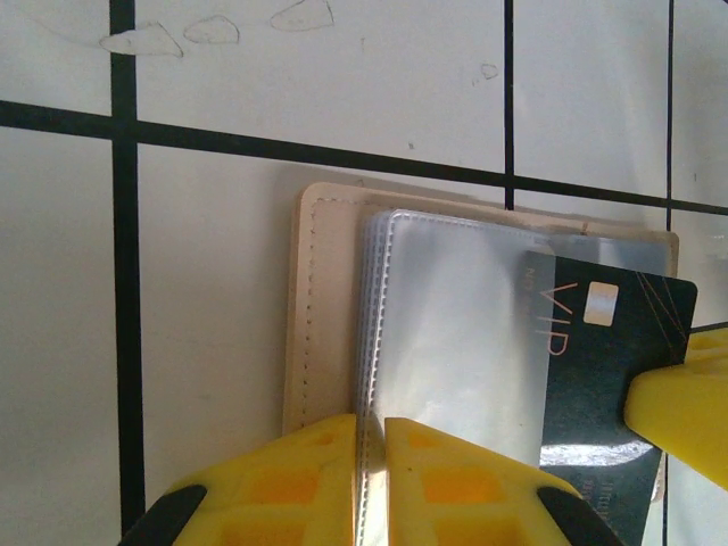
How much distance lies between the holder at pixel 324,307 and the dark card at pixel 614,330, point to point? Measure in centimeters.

~8.0 centimeters

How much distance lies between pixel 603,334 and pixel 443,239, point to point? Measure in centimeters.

~5.4 centimeters

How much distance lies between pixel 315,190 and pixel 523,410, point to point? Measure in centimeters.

~8.0 centimeters

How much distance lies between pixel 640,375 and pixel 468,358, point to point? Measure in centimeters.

~5.2 centimeters

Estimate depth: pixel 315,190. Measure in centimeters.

~9.6 centimeters

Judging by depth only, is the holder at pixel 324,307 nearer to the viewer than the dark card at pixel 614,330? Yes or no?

yes

